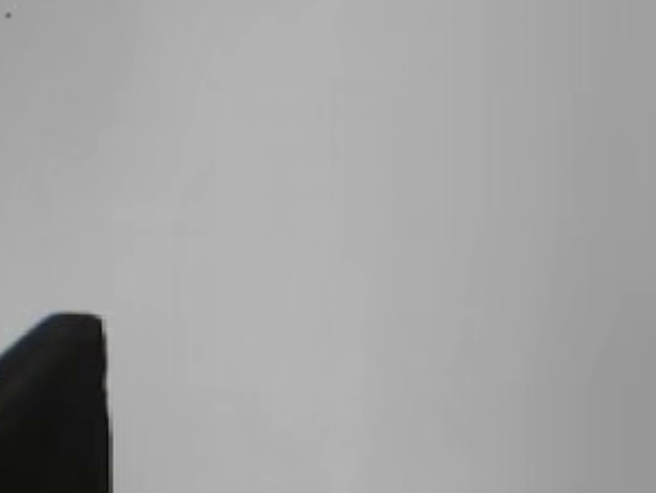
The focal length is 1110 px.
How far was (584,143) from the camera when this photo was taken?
14.37 inches

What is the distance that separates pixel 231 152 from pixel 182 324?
5.9 centimetres

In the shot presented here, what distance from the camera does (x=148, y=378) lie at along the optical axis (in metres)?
0.36

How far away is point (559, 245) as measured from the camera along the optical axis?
0.36 metres

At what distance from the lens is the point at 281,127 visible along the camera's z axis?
0.37 meters

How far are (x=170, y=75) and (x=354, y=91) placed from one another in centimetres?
6.3

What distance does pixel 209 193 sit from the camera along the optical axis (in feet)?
1.22

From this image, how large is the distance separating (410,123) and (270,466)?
4.71 inches

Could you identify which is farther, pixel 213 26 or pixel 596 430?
pixel 213 26

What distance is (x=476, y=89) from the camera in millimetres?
371

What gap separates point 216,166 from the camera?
0.37 metres

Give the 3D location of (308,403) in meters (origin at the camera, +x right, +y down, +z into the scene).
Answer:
(-0.006, 0.049, 0.356)

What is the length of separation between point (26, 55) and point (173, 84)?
0.05 meters

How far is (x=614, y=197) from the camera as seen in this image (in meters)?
0.36

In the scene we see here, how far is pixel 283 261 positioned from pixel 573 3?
0.13 meters

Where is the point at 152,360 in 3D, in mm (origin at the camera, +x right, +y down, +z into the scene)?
(-55, 36, 362)

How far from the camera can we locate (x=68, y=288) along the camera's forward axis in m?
0.37

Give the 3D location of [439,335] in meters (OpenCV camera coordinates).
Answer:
(0.036, 0.029, 0.357)

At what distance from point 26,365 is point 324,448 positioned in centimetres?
25.4
